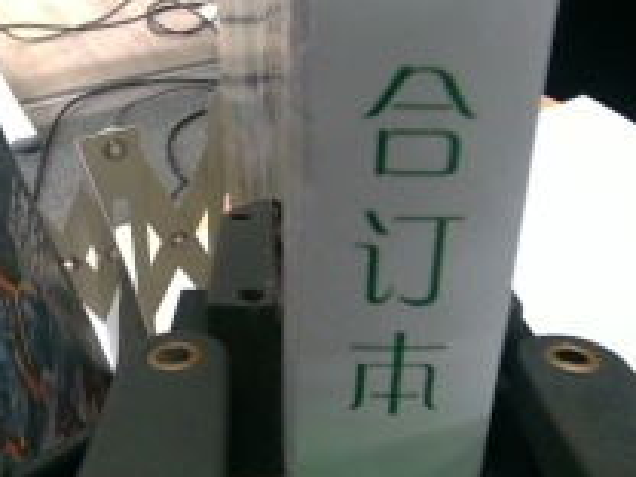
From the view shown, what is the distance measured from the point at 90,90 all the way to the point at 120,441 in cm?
188.3

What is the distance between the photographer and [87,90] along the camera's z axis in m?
1.79

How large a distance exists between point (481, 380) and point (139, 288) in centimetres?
25.2

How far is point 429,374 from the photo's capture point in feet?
0.22

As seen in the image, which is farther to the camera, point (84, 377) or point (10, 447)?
point (84, 377)

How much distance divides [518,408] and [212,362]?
3.6 centimetres

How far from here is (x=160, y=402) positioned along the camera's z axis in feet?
0.22

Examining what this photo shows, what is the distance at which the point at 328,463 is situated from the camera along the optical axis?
0.07 meters

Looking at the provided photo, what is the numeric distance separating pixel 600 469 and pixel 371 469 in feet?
0.08

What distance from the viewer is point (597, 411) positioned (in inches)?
2.73

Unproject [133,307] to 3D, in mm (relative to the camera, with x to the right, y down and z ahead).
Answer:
(-85, 32, 301)

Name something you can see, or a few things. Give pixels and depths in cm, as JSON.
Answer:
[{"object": "pale wooden folding rack", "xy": [133, 227], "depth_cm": 27.3}]

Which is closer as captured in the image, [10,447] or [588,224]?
[10,447]

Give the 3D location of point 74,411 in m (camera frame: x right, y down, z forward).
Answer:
(-0.085, 0.060, 0.226)

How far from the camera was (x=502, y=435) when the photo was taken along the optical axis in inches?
3.19

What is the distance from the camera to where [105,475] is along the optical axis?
2.27 inches

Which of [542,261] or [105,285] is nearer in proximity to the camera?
[105,285]

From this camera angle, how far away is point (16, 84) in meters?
1.78
